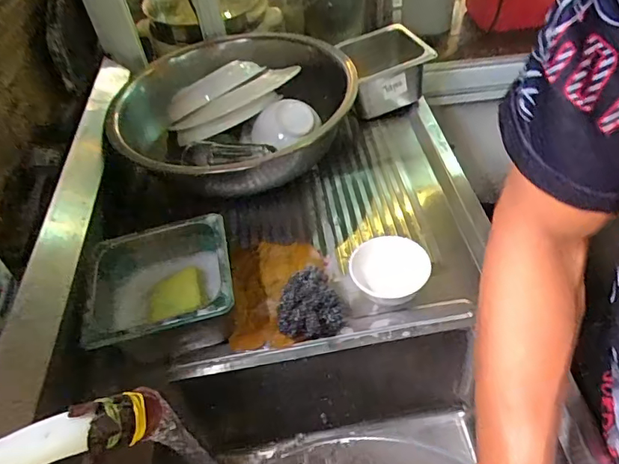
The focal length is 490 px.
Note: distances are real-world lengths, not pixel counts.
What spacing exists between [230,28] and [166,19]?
16.7cm

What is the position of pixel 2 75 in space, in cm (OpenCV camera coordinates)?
(-42.8, -21.9, 69.1)

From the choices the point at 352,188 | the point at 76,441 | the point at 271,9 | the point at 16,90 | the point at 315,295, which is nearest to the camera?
the point at 76,441

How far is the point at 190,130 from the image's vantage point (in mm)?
812

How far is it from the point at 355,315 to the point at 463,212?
448 millimetres

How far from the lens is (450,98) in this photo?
3.679 feet

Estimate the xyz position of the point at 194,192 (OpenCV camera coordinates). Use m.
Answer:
(-0.176, -0.061, 0.757)

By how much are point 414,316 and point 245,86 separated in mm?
470

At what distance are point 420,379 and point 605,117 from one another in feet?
1.974

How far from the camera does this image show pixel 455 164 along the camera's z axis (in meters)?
0.944

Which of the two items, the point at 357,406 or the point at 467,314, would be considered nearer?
the point at 467,314

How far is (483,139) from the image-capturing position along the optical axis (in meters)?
1.246

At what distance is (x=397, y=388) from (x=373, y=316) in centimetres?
21.7

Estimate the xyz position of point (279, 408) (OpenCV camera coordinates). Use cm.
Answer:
(-4.7, 27.8, 76.8)

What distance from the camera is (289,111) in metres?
0.800

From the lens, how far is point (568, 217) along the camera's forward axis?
341 millimetres

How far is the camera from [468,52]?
119.5cm

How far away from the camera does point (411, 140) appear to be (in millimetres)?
1015

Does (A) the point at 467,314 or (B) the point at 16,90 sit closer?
(A) the point at 467,314

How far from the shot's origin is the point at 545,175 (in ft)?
0.997

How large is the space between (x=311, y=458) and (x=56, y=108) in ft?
2.131

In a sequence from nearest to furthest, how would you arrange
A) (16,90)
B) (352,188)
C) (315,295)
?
(315,295), (16,90), (352,188)
